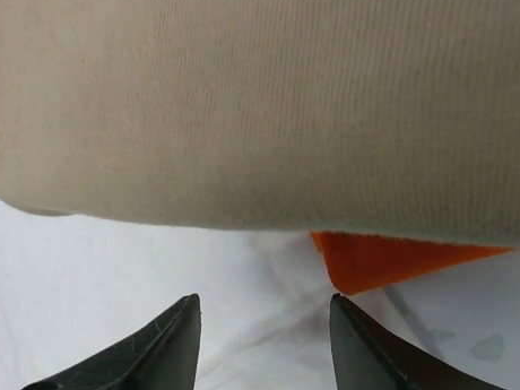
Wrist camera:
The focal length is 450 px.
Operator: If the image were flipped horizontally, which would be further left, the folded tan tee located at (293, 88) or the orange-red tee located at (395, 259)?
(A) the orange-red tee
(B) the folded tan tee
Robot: A
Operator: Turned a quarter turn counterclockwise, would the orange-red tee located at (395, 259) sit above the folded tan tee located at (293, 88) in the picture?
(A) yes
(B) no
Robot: A
